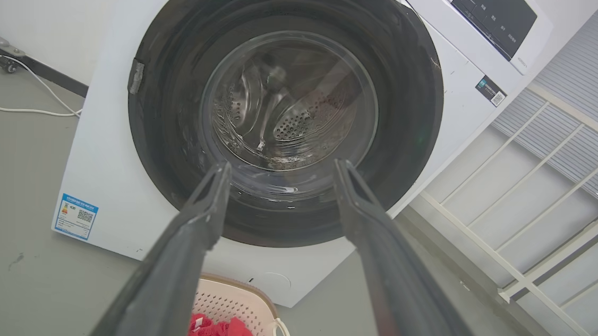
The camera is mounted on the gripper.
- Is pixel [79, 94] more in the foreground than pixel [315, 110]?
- Nope
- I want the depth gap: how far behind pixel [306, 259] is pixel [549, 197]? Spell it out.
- Ninety-eight centimetres
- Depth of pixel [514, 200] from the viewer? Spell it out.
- One hundred seventy-three centimetres
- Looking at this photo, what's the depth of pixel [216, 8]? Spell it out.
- Thirty-two centimetres
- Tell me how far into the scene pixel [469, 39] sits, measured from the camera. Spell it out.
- Forty-one centimetres
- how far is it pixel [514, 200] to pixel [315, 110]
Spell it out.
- One hundred eighty-eight centimetres
